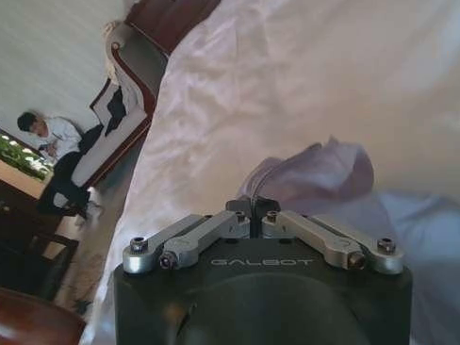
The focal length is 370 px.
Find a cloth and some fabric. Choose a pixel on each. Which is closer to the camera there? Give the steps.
Cloth: pixel (62, 137), depth ≈ 398.4 cm
Fabric: pixel (381, 29), depth ≈ 46.8 cm
Depths: 46.8 < 398.4
Closer to the camera: fabric
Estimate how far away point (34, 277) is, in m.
3.150
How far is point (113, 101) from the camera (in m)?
3.556
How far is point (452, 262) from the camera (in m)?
0.223
